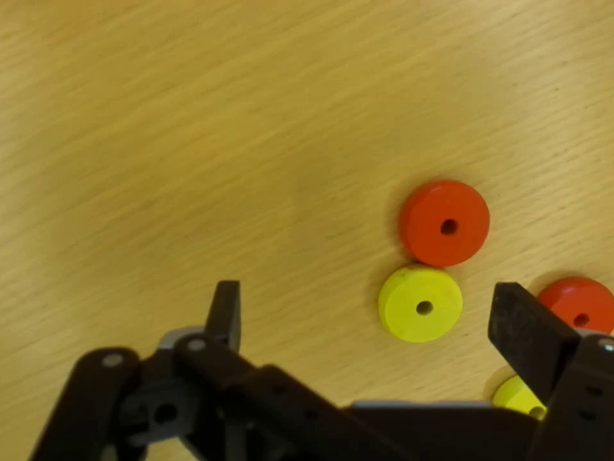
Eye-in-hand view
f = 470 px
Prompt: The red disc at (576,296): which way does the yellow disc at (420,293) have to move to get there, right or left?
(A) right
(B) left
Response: (A)

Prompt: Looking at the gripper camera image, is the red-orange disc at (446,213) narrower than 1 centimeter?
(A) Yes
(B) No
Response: (B)

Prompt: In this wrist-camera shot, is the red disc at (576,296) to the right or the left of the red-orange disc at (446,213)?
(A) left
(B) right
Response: (B)

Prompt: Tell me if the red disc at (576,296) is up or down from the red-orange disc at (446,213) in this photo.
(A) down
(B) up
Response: (A)

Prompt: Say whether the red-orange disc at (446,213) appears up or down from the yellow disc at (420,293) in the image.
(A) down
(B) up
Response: (B)

